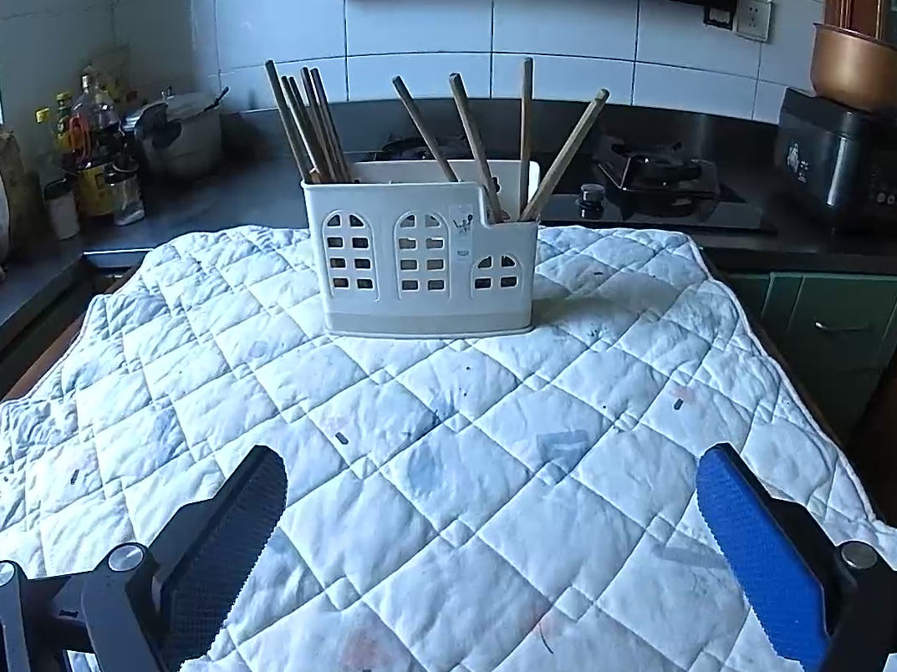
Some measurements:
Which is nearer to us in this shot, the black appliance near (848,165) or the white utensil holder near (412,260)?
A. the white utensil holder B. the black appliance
A

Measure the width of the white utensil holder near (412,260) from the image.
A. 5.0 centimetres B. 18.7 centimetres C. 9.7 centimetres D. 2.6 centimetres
B

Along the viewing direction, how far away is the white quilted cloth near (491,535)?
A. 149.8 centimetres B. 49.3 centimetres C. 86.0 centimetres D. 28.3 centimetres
D

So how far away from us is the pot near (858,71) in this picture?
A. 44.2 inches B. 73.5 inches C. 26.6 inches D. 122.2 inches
C

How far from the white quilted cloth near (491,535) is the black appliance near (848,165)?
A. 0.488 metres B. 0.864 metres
B

